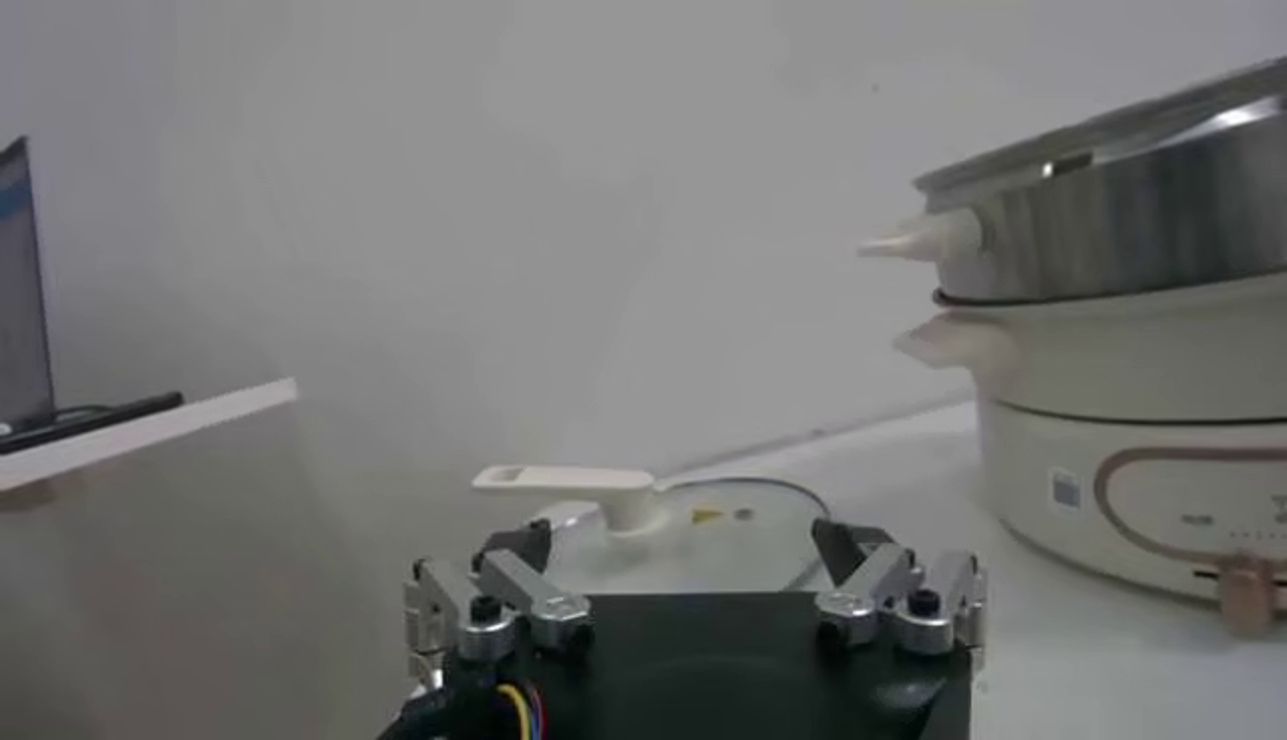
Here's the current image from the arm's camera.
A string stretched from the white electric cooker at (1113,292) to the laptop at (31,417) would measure 77 cm.
